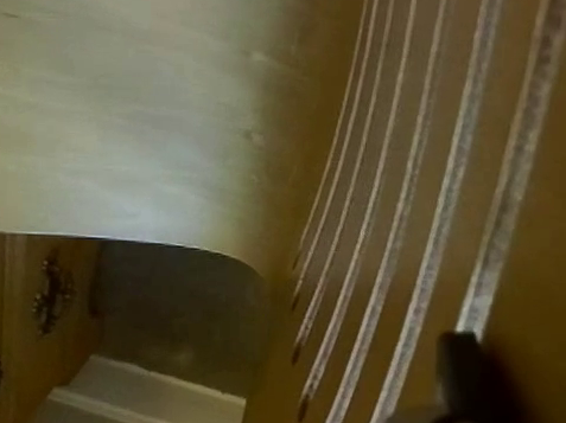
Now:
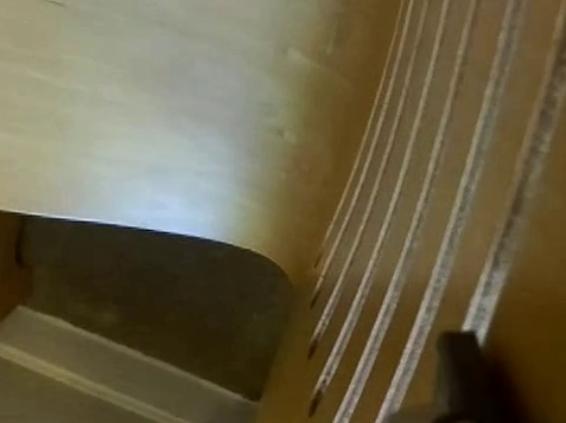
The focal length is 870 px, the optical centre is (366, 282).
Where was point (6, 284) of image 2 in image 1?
[81, 335]
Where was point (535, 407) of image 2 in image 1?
on the gripper
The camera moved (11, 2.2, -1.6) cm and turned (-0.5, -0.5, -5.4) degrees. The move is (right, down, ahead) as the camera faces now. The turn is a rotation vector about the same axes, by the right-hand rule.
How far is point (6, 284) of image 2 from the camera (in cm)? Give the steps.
Match in image 1: (81, 335)
Lens distortion: small
With the camera's turn undone = (81, 335) rotated by (0.5, 0.5, 5.4) degrees = (86, 301)
Disparity in x = 86 - 6 = 80 px
Pixels from centre = 86 - 366 = -280 px
Depth = (focal length * move right - pixels from centre * move ahead) / disparity = (870 * 11 - (-280) * (-1.6)) / 80 = (9570 - 448) / 80 = 9122 / 80 = 114.0 cm
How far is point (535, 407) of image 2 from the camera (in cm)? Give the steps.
Match in image 1: it moves with the camera, so can't triangulate
Depth ≈ 13.2 cm
